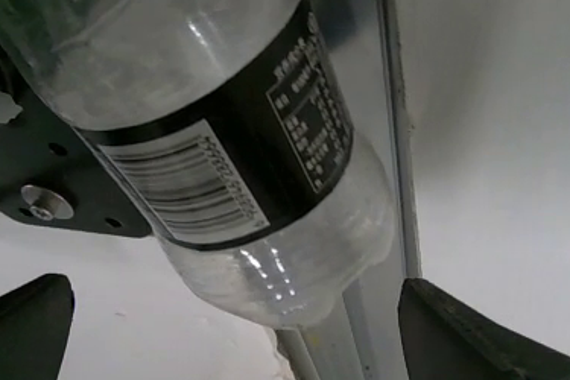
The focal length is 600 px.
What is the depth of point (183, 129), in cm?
10.8
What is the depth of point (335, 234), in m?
0.142
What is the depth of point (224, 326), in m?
0.283
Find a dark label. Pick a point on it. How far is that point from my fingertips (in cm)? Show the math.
Where the fingertips would meet: at (231, 288), depth ≈ 14.9 cm
Dark label: at (228, 169), depth ≈ 11.6 cm
Forward = object depth - fingertip depth = 11.6 - 14.9 = -3.3 cm
Right of the fingertips ≈ 0.1 cm
Down from the fingertips ≈ -2.7 cm
Total distance = sqrt(forward^2 + right^2 + down^2) = sqrt((-3.3)^2 + 0.1^2 + (-2.7)^2) = 4.3 cm
